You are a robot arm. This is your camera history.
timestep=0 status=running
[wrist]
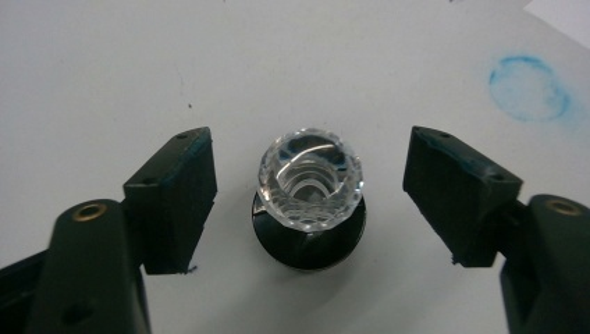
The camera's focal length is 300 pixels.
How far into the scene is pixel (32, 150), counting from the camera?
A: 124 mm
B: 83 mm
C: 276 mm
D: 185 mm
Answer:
D
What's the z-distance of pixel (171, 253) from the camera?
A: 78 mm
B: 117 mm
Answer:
A
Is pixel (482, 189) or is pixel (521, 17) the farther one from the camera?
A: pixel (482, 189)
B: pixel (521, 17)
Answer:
B
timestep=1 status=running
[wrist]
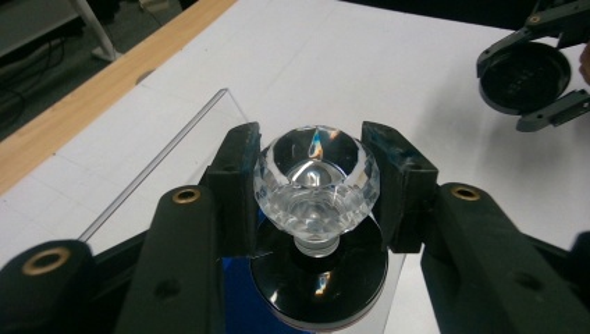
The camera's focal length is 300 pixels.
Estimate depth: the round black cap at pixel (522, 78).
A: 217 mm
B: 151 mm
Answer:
A
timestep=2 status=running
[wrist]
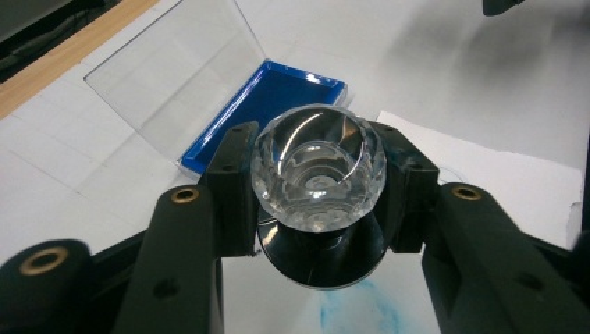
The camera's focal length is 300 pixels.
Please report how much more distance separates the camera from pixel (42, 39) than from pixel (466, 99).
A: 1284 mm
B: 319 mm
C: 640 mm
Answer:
A
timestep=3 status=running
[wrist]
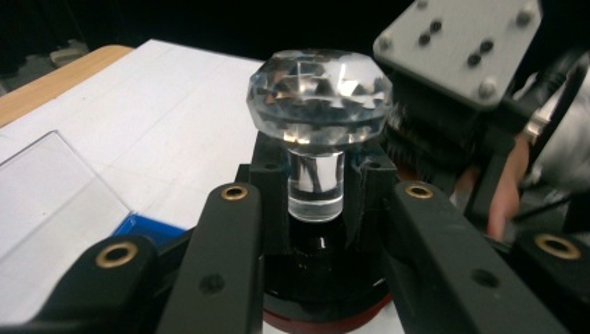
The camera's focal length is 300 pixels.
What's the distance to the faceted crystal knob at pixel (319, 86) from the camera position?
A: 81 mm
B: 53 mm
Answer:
A
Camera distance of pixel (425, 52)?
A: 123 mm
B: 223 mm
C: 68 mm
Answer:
A
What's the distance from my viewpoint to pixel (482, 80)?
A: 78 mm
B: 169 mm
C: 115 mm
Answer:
C
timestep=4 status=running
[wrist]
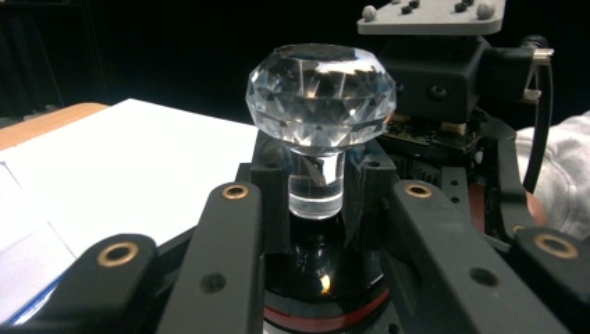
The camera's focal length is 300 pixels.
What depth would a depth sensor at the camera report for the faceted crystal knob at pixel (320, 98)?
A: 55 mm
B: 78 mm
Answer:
B
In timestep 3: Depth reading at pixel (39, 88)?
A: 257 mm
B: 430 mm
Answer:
B
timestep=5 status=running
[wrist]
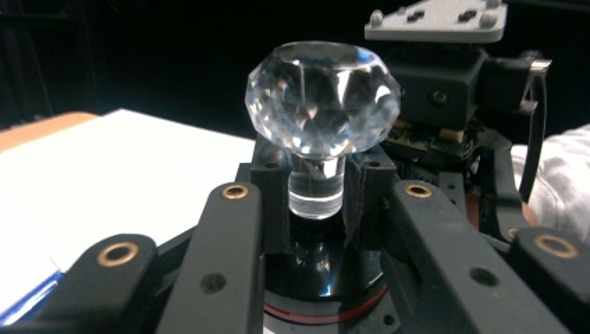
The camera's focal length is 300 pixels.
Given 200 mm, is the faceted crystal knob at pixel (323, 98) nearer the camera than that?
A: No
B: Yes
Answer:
B
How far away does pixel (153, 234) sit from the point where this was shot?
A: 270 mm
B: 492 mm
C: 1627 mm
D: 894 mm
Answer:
A
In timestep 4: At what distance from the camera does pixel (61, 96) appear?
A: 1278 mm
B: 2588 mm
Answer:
A
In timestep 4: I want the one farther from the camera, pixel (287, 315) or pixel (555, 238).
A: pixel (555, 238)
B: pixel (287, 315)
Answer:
B
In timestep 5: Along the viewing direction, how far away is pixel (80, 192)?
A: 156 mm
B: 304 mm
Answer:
B
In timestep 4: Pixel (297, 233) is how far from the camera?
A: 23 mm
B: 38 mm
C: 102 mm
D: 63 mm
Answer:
C
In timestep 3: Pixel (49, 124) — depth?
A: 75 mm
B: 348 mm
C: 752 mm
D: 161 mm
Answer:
B
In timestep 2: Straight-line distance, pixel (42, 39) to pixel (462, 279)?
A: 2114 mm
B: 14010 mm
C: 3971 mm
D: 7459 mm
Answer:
A
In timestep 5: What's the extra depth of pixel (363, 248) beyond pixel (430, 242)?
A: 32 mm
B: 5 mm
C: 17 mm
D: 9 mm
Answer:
A
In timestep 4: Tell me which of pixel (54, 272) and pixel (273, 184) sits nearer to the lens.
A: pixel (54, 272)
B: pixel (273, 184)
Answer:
B
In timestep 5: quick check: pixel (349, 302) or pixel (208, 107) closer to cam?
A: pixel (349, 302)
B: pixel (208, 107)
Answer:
A
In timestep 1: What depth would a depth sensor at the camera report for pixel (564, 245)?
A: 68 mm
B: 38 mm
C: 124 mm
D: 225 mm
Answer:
D
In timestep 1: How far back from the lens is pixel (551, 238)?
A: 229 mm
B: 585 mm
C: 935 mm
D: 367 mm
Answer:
A
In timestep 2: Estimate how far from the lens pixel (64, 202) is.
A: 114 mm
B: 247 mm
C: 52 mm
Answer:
B
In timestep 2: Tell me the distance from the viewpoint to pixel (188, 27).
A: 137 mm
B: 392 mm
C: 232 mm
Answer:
C
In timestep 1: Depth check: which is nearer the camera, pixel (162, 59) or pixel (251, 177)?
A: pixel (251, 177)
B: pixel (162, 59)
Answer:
A
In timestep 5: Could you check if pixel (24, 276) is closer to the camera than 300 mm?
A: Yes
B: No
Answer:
A
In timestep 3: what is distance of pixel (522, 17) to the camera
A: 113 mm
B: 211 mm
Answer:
A
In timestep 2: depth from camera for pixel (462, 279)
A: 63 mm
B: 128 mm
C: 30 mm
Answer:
A
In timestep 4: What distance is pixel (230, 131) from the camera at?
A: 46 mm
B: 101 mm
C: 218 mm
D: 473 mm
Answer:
D
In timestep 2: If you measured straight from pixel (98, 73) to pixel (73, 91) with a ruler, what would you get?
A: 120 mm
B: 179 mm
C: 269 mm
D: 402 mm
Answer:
B
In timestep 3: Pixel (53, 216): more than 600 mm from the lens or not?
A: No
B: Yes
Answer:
A
